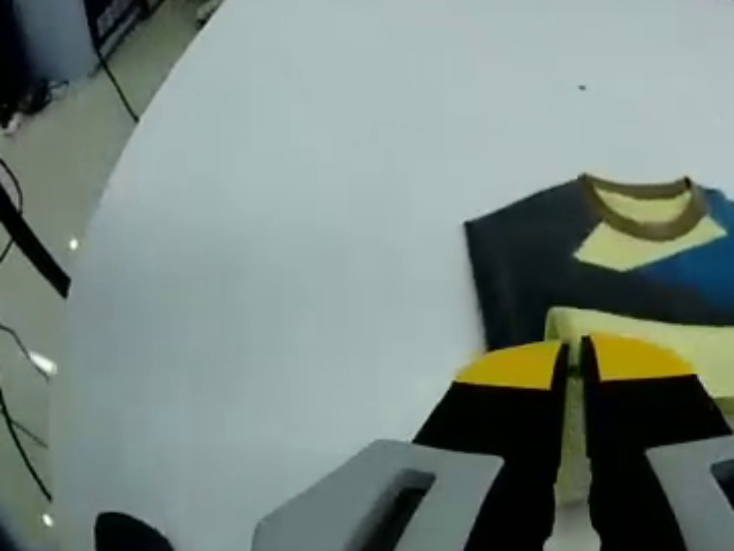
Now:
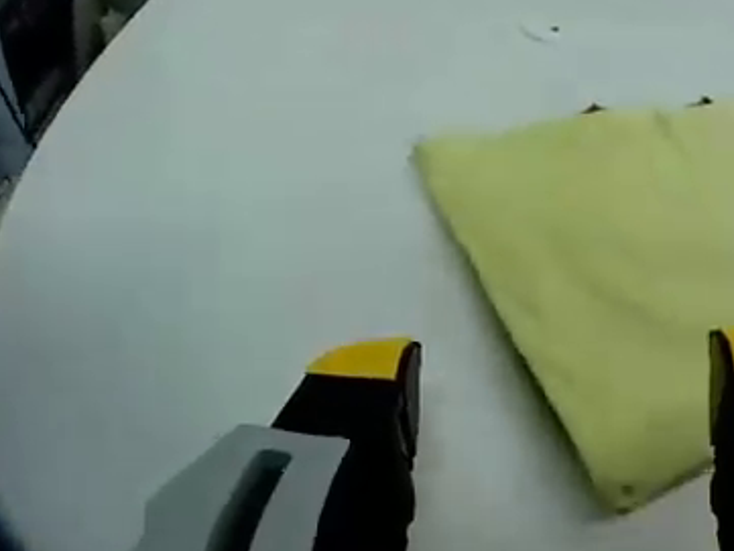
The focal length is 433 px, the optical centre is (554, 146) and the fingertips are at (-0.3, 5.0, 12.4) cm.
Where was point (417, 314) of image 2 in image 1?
[442, 343]
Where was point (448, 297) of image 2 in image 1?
[467, 334]
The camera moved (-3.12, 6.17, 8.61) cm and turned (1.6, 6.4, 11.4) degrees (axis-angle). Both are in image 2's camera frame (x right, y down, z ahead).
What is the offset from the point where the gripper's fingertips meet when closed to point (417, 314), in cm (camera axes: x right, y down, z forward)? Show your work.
Match in image 1: (442, 343)
Lens distortion: too large to triangulate
Depth ≈ 15.8 cm
Right of the camera ≈ -5.5 cm
Down from the camera ≈ 6.7 cm
Offset = (right, down, depth) - fingertips = (-5.5, 6.7, 15.8) - (-0.3, 5.0, 12.4) = (-5.2, 1.7, 3.4) cm
Between the fingers? no
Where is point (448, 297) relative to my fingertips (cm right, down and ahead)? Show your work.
Match in image 1: (467, 334)
Lens distortion: too large to triangulate
Depth ≈ 16.8 cm
Right of the camera ≈ -4.4 cm
Down from the camera ≈ 6.3 cm
Offset = (right, down, depth) - fingertips = (-4.4, 6.3, 16.8) - (-0.3, 5.0, 12.4) = (-4.1, 1.3, 4.4) cm
Between the fingers? no
